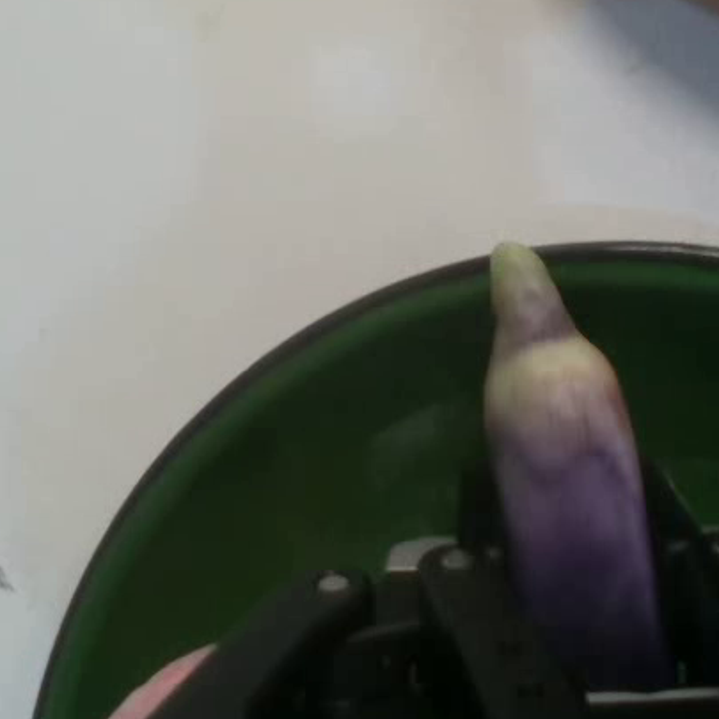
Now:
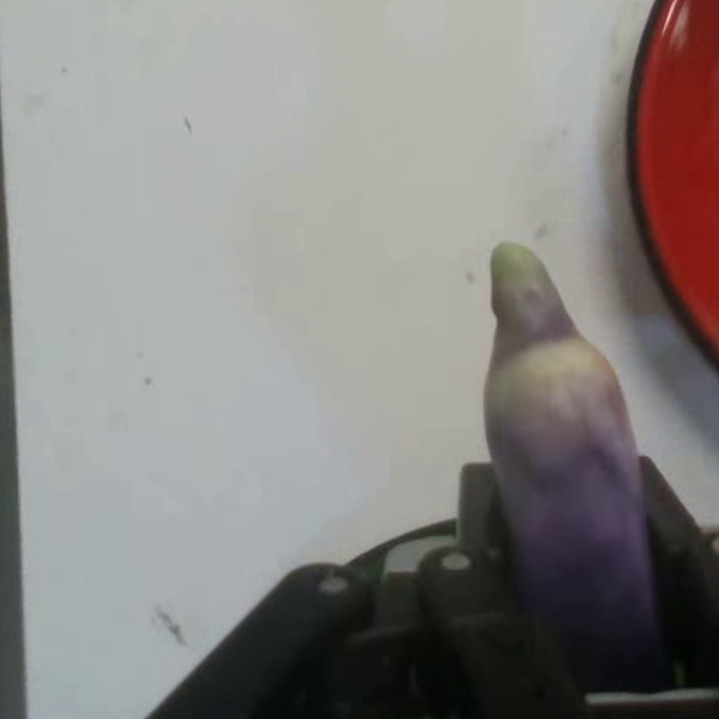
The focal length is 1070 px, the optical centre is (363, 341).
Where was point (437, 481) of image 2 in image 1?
[335, 275]
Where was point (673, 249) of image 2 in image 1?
out of view
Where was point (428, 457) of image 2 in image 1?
[316, 243]
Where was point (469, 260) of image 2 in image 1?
out of view
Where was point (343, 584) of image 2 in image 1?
on the gripper
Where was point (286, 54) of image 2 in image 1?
out of view
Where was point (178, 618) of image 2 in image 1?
out of view
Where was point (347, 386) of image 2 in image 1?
[183, 172]
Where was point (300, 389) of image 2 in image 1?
[118, 192]
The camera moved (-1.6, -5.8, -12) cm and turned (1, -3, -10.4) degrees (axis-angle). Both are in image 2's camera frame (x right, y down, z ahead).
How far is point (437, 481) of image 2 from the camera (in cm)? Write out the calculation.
Match in image 1: (335, 275)
Lens distortion: small
Without the rotation = (335, 275) rotated by (-1, 3, 10.4) degrees = (401, 295)
Parallax in y = 295 − 481 = -186 px
Pixels from centre = 295 − 341 = -46 px
Depth = (focal length × move down − pixels from centre × move ahead) / parallax = (1070 × (-5.8) − (-46) × (-12)) / (-186) = (-6206 − 552) / (-186) = -6758 / (-186) = 36.3 cm
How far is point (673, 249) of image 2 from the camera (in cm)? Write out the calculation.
Match in image 1: out of view, so can't triangulate
Depth ≈ 32.6 cm
